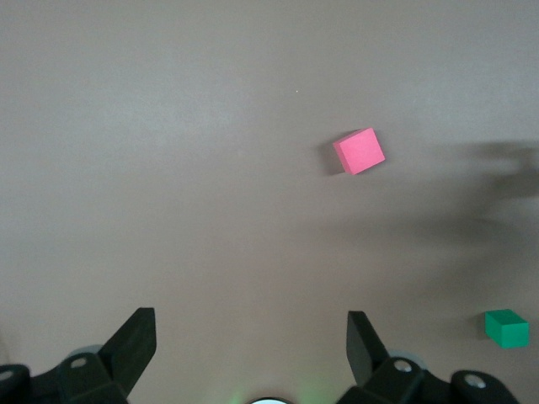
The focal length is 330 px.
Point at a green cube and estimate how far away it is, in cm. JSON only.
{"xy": [506, 328], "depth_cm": 60.7}
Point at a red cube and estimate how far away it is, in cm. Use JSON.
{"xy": [359, 151], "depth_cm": 54.1}
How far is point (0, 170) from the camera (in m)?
0.62
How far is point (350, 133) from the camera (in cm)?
59.3
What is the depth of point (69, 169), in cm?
61.4
